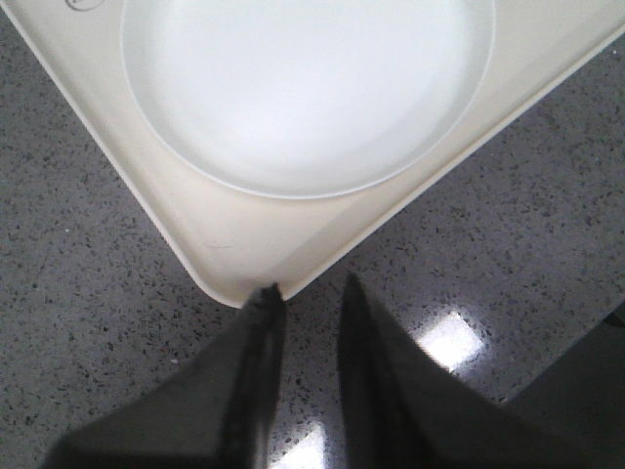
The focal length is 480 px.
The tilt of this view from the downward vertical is 13 degrees.
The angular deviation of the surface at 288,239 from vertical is 90 degrees.
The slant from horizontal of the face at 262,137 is 0 degrees.
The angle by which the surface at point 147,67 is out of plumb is 53 degrees.
